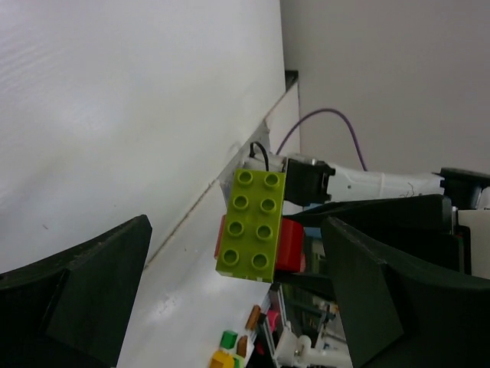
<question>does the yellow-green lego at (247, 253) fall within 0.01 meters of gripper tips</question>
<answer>No</answer>
